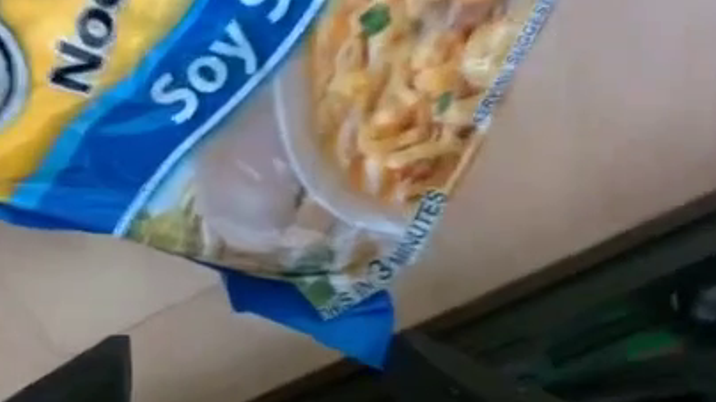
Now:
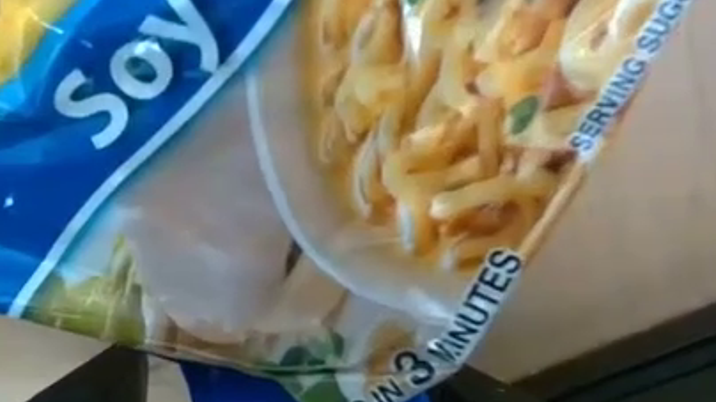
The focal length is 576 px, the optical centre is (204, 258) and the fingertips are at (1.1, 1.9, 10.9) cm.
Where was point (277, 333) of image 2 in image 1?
[290, 247]
